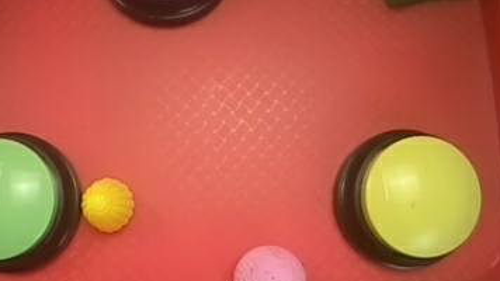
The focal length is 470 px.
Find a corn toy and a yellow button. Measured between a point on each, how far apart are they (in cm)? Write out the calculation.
Corn toy: at (108, 207), depth ≈ 26.6 cm
Yellow button: at (419, 194), depth ≈ 26.5 cm
Gap across the image ≈ 17.9 cm
Depth gap = 26.6 - 26.5 = 0.1 cm
Total distance = √(gap across the image² + depth gap²) = √(17.9² + 0.1²) = 17.9 cm
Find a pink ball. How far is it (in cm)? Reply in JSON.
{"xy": [270, 280], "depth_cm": 25.9}
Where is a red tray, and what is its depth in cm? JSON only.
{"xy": [195, 90], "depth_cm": 30.5}
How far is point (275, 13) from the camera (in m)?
0.311
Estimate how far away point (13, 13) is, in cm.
30.7
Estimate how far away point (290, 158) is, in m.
0.303
